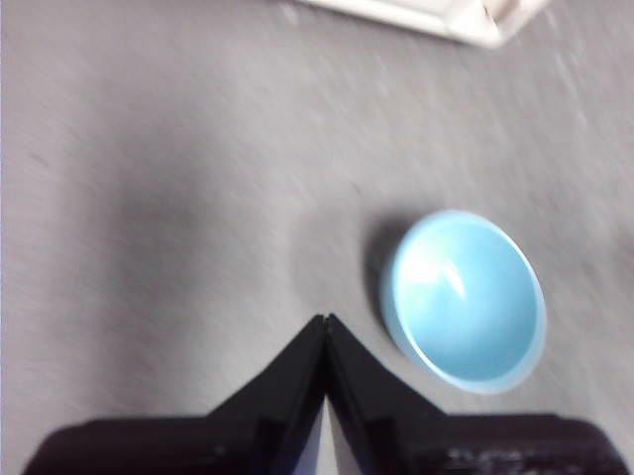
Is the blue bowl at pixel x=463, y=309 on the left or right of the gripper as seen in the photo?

right

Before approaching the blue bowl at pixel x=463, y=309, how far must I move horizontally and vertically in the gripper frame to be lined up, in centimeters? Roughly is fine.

right: 11, down: 11

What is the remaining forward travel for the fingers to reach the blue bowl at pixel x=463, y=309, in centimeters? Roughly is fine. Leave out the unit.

21

